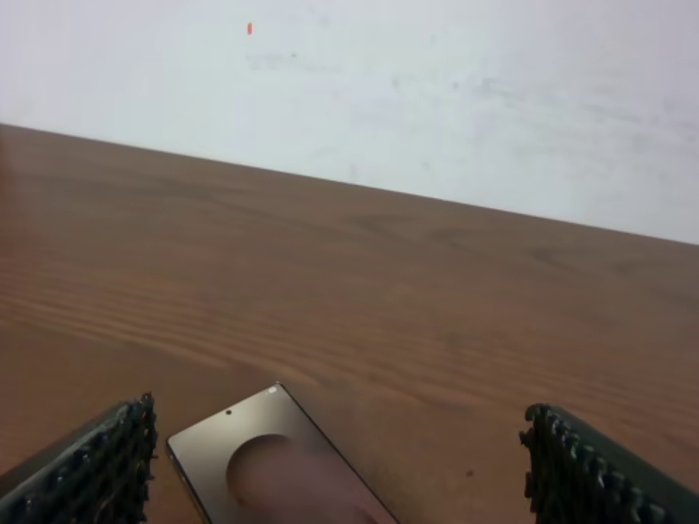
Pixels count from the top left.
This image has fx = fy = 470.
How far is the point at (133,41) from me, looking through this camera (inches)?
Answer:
22.3 in
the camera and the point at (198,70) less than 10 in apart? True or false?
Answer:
false
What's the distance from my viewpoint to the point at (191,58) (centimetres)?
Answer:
56.8 cm
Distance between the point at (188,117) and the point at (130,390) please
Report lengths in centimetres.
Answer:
41.5 cm
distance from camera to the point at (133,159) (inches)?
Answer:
23.3 in
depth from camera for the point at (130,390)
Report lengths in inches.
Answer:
11.5 in
